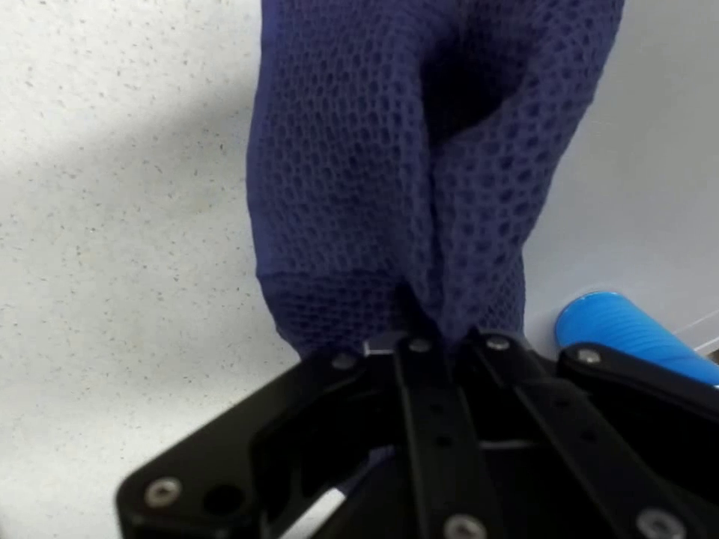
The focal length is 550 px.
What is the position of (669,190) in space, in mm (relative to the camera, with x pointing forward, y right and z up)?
(369, 202, 52)

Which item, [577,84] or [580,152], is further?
[580,152]

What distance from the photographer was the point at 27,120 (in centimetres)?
29.6

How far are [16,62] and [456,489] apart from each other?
1.034 ft

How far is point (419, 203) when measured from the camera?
0.14m

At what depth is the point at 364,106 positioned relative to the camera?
0.14 metres

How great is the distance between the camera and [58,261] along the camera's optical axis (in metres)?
0.34

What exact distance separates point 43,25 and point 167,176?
9.9 cm

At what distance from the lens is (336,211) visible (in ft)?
0.52

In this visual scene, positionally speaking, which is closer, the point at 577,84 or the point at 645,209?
the point at 577,84

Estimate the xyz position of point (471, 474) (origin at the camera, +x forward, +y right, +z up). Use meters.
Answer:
(0.081, 0.016, -0.030)

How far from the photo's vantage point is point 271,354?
0.40m

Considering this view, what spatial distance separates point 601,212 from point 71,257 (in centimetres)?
34.8

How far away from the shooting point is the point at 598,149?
347 mm

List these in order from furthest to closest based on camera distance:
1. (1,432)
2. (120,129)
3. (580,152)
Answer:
(1,432), (580,152), (120,129)

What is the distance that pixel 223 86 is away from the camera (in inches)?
11.83

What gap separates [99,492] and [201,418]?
125mm

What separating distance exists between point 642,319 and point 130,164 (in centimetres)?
34.2

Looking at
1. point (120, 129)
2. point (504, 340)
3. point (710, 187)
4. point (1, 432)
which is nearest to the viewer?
point (504, 340)

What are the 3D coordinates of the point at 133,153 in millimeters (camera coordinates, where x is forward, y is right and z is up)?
(313, -133, 68)

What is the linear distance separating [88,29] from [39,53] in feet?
0.10

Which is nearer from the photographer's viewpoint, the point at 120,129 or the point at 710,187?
the point at 120,129

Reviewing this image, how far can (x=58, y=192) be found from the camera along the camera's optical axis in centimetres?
31.9
